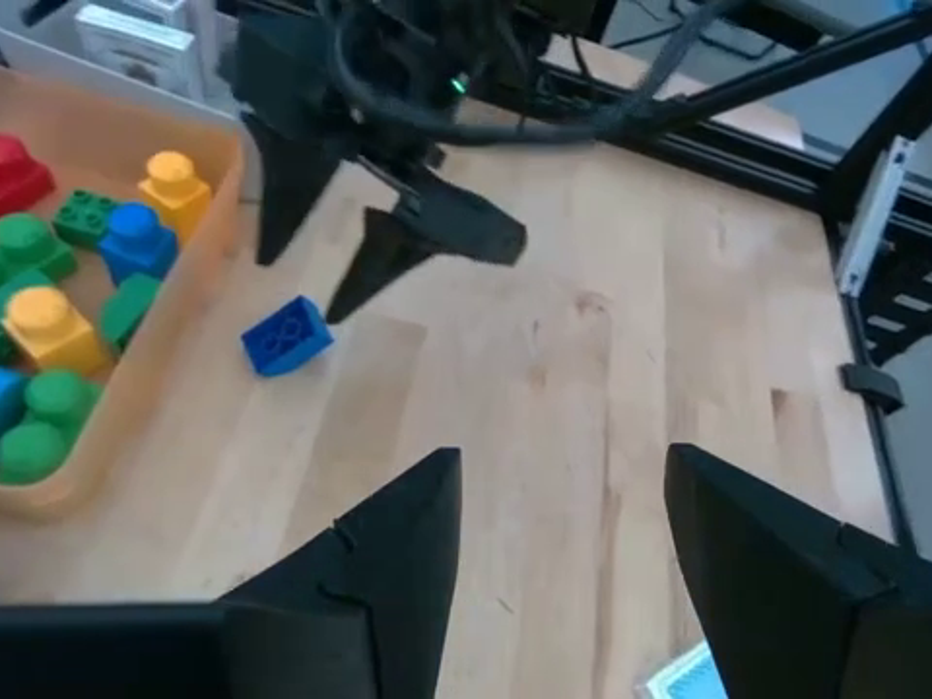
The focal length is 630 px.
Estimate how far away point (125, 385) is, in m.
0.319
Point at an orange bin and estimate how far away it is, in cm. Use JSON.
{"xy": [94, 136], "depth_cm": 41.6}
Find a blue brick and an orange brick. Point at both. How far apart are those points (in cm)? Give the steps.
Blue brick: pixel (288, 338), depth ≈ 39.2 cm
Orange brick: pixel (45, 327), depth ≈ 32.2 cm
Offset in the image plane ≈ 10.3 cm
Depth offset = 39.2 − 32.2 = 7.0 cm
Distance = √(offset in the image plane² + depth offset²) = √(10.3² + 7.0²) = 12.5 cm
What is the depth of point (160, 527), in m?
0.334
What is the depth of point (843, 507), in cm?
46.4
